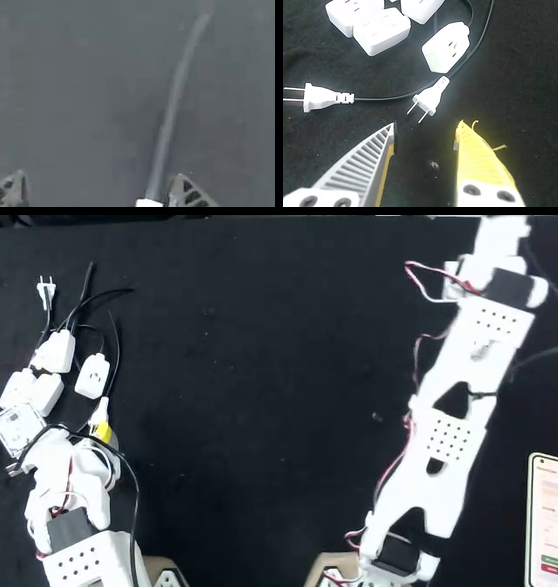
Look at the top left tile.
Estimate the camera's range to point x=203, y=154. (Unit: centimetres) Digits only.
26.4
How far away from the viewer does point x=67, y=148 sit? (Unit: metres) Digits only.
0.243
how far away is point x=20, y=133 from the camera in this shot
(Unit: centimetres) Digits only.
23.7
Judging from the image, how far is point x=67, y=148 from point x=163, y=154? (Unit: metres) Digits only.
0.055
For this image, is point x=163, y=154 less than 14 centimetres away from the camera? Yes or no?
No.
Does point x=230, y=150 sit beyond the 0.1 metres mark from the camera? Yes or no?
Yes.
